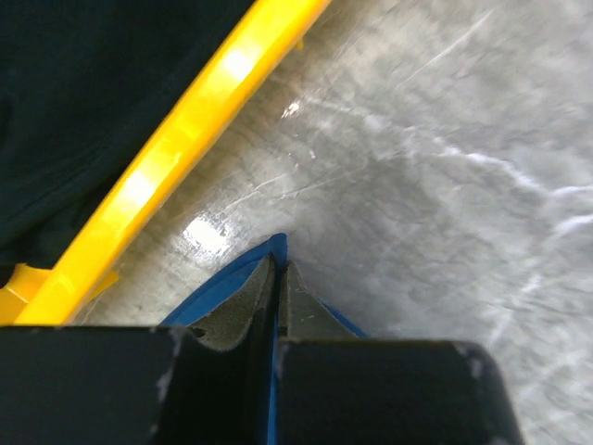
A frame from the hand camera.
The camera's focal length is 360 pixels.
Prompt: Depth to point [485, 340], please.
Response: about 0.175 m

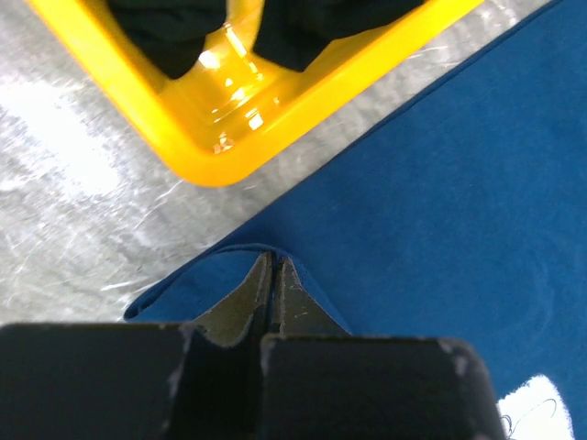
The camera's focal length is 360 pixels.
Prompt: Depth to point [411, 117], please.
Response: about 0.200 m

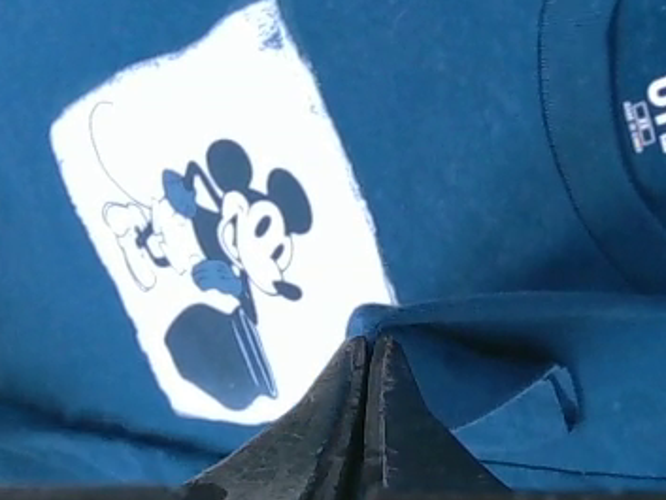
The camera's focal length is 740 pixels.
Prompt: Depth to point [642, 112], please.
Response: about 0.213 m

